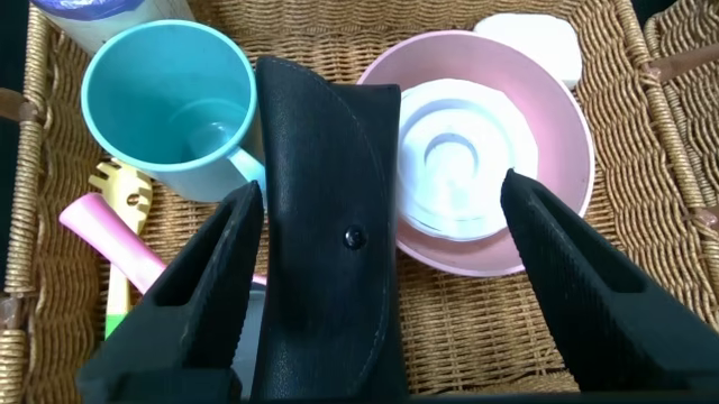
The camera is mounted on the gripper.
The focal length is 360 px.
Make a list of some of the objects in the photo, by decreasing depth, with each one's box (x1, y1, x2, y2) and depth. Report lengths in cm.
- white object: [474, 13, 582, 90]; 29.0 cm
- wicker basket: [0, 0, 719, 403]; 25.4 cm
- yellow spaghetti spoon: [89, 158, 153, 339]; 24.1 cm
- white object: [398, 79, 538, 241]; 24.1 cm
- teal mug: [81, 20, 265, 202]; 22.8 cm
- pink bowl: [358, 30, 594, 277]; 22.2 cm
- pink handled utensil: [60, 193, 166, 294]; 16.9 cm
- black leather case: [252, 57, 407, 400]; 11.2 cm

